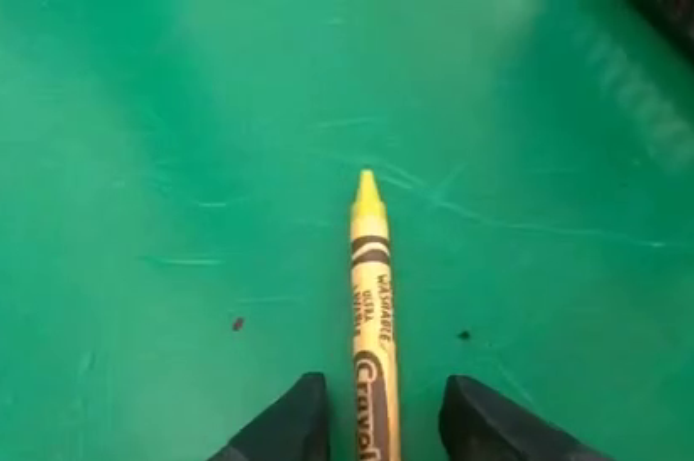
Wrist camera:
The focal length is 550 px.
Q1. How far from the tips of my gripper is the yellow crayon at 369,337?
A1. 1.5 centimeters

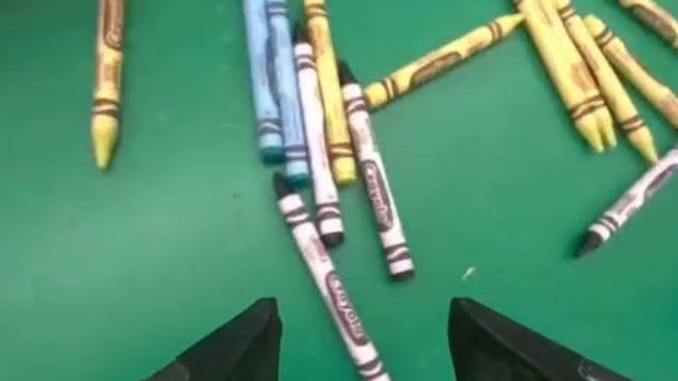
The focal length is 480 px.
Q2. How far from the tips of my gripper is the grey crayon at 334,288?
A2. 6.3 centimeters

